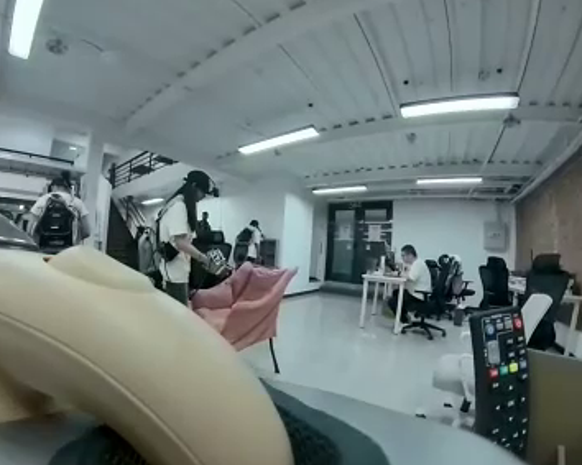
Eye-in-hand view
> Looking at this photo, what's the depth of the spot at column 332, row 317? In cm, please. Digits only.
378.5
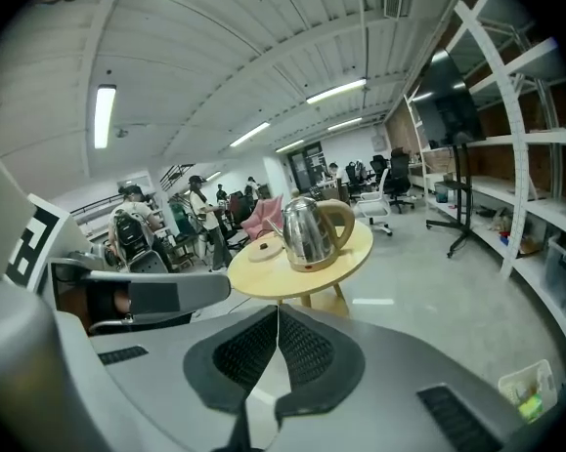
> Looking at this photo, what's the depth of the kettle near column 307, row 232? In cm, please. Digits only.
38.5
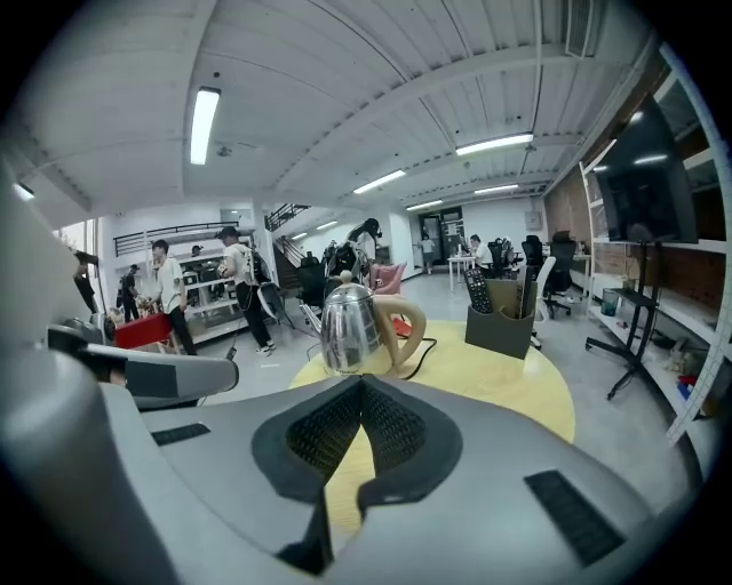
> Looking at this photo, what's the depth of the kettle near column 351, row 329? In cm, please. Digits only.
29.2
